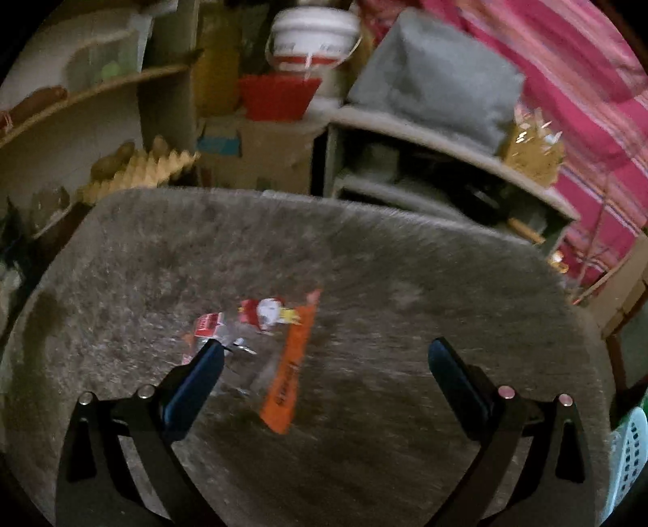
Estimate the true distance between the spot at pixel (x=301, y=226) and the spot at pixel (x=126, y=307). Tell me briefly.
approx 18.8 centimeters

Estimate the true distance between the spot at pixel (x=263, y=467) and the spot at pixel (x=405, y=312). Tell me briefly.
approx 15.8 centimeters

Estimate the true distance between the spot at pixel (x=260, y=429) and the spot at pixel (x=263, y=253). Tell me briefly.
approx 15.1 centimeters

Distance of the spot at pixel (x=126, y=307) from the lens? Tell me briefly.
Looks like 16.4 centimeters.

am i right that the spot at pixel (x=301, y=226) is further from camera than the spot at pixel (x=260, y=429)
Yes.

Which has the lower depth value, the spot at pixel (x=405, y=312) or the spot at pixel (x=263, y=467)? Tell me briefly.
Should be the spot at pixel (x=263, y=467).

